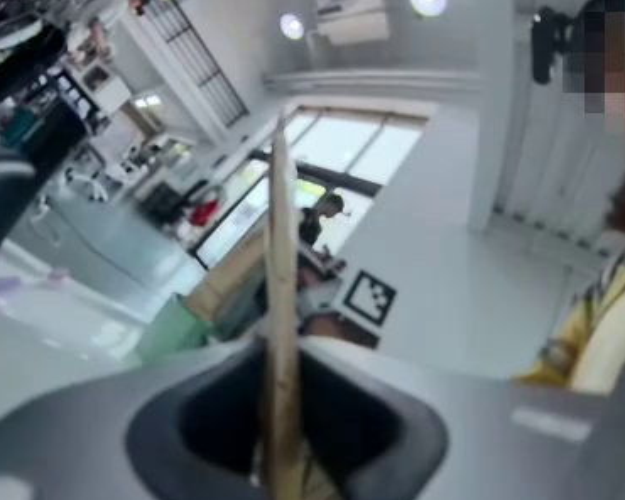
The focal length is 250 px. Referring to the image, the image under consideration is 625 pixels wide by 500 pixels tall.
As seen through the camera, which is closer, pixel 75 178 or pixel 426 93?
pixel 75 178

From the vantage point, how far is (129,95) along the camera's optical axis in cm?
161.0

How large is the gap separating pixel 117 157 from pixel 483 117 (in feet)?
10.48

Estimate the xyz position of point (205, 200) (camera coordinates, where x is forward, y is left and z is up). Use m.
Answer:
(4.049, 1.835, 0.833)

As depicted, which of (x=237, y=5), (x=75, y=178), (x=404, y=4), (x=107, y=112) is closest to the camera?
(x=107, y=112)

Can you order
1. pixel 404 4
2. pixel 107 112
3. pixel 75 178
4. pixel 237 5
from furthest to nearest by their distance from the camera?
pixel 237 5 > pixel 404 4 > pixel 75 178 > pixel 107 112

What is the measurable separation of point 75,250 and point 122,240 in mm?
952

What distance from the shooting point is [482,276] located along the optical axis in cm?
224.6

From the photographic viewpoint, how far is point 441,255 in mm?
2496

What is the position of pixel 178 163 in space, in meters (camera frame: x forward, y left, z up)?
(5.550, 3.344, 2.131)

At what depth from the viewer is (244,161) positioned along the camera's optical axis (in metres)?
5.15

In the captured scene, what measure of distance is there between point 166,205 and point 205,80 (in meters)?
3.24

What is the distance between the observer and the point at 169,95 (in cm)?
491.7

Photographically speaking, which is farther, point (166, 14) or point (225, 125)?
point (225, 125)

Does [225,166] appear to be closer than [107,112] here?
No

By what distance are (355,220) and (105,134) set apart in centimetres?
321.3

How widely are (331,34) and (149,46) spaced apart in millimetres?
3851

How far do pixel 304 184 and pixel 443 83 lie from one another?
9.581 ft

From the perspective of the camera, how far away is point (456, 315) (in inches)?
85.98

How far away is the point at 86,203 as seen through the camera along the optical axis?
6.055 feet

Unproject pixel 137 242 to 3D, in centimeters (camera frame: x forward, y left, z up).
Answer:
(239.4, 189.0, 3.6)

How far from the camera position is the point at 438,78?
3.46 meters

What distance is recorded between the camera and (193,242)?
4295mm
